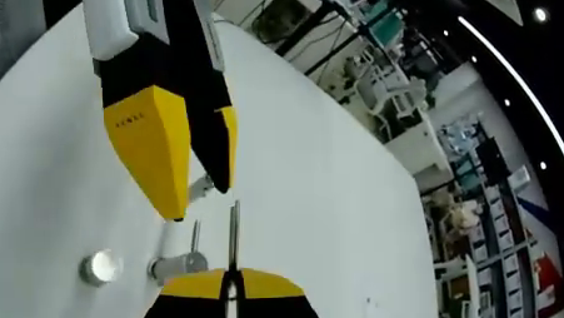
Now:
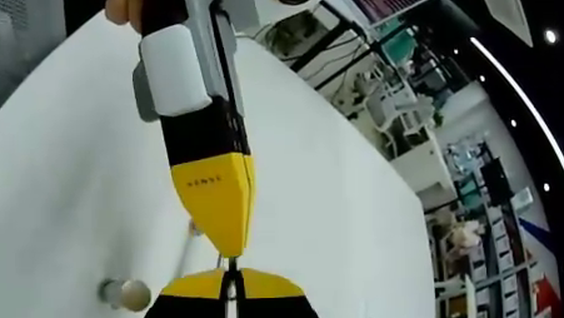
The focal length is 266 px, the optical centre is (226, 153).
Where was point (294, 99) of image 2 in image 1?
[282, 83]
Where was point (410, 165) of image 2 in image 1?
[405, 147]
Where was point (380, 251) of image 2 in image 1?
[377, 231]
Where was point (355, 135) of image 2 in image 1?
[347, 119]
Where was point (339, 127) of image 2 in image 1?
[329, 110]
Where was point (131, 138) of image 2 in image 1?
hidden
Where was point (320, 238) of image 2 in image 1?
[313, 220]
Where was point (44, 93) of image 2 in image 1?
[25, 88]
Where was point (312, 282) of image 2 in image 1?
[306, 265]
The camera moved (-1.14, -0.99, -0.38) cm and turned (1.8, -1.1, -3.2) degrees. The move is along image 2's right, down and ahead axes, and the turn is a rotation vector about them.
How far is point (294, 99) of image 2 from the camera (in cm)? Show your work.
In image 1: (282, 83)
Lens distortion: small
Without the rotation = (282, 83) rotated by (-1.8, 1.1, 3.2) degrees = (290, 95)
Disparity in x = 290 - 294 = -4 px, too small to triangulate
Depth by eye ≈ 49.5 cm
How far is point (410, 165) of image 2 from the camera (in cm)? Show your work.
In image 1: (405, 147)
Lens distortion: too large to triangulate
Depth by eye ≈ 285.7 cm
